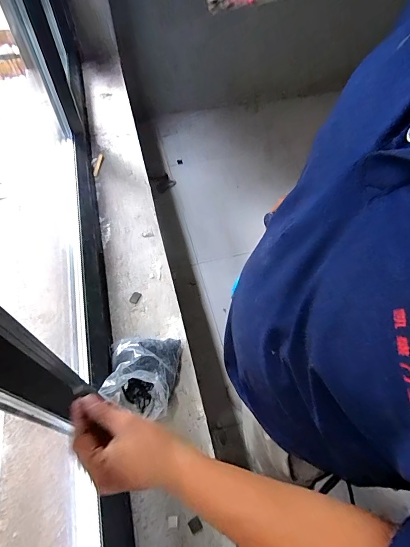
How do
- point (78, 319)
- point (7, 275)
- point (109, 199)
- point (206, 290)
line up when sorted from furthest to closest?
point (7, 275), point (206, 290), point (109, 199), point (78, 319)

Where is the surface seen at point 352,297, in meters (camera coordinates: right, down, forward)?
(0.095, 0.015, 0.214)

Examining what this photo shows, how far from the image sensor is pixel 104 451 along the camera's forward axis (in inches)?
13.57

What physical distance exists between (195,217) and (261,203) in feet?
1.55

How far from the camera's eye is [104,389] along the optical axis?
69.6cm

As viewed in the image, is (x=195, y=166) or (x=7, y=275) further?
(x=195, y=166)

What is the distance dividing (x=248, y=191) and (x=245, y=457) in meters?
1.58

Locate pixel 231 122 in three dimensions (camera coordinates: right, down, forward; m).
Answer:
(0.185, -1.052, 2.304)

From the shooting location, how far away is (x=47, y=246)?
2220mm

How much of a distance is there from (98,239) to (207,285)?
760 millimetres

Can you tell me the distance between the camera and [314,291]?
253mm

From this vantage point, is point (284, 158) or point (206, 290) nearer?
point (206, 290)

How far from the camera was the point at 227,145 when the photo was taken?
226.2cm

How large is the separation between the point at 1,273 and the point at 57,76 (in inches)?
45.69

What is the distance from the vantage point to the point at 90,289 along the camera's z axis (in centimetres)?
89.3

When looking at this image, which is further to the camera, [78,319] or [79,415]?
[78,319]

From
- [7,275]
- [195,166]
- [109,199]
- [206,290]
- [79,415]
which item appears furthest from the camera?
[195,166]

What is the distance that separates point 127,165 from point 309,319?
109.9 cm

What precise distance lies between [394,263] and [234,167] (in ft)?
7.12

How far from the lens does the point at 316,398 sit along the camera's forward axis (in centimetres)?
27.5

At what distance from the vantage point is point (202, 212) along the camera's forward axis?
7.135ft

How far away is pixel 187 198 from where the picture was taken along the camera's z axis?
7.060 ft

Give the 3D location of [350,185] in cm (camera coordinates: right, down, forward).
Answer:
(10.2, -6.1, 23.0)
